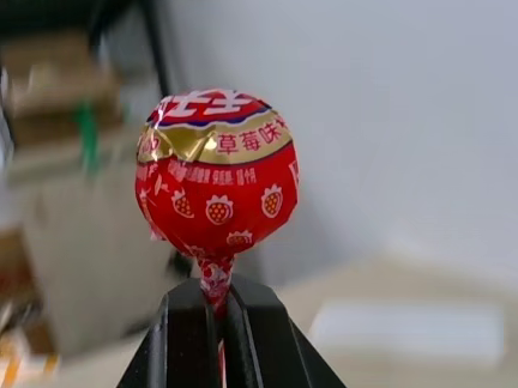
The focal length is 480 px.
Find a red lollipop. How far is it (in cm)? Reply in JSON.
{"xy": [217, 191], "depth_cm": 7.6}
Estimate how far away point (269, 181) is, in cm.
7.9
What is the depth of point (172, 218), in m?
0.08
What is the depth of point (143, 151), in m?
0.08
